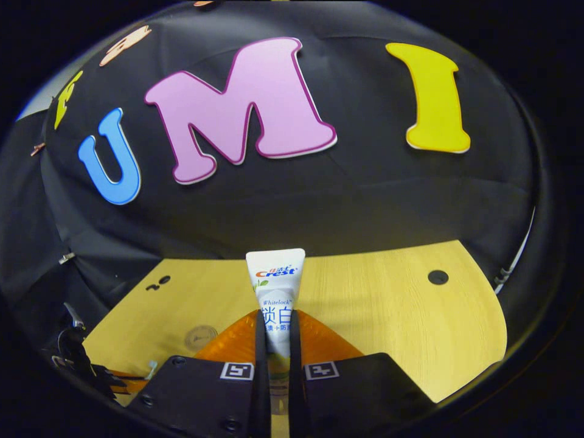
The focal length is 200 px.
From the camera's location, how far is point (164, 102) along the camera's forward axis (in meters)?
0.28

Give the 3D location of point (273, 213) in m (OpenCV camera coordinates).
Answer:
(-0.043, -0.014, 0.454)

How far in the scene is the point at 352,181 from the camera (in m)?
0.38

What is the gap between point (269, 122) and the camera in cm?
31.3

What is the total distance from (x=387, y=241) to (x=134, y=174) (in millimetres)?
707

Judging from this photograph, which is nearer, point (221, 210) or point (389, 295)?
point (389, 295)

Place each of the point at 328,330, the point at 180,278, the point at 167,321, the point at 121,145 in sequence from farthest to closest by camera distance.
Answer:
the point at 180,278 → the point at 167,321 → the point at 121,145 → the point at 328,330

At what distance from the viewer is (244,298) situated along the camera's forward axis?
448mm

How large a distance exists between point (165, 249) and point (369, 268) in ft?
2.29

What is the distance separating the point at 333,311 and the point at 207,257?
473mm

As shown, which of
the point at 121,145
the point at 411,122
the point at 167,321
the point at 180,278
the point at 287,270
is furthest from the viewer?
the point at 180,278

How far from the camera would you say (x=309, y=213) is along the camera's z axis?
0.44 meters

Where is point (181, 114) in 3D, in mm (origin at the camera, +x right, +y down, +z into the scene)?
(-218, -246, 299)

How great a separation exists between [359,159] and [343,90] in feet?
0.49

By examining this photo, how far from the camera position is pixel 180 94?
27.0cm

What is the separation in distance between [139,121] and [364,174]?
52.5cm

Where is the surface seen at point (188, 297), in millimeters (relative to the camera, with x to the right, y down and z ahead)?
(-305, 265, 481)

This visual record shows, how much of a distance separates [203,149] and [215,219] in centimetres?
21.3

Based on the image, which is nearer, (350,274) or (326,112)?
(326,112)

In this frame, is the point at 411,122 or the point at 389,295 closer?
the point at 411,122

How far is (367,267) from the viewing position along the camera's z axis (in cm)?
45.7

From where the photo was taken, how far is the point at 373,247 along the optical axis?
1.626 ft

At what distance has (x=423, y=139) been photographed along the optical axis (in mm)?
291
